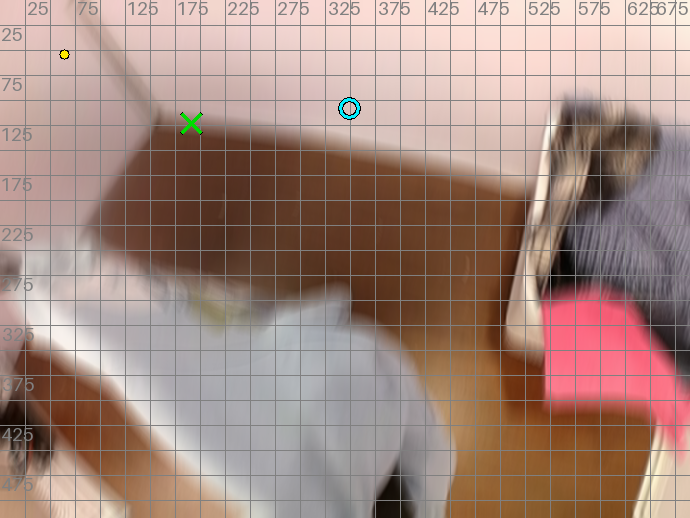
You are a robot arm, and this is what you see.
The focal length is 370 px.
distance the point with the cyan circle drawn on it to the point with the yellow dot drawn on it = 64 centimeters
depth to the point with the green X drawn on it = 75 centimeters
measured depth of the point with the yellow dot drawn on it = 53 centimeters
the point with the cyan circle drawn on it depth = 58 centimeters
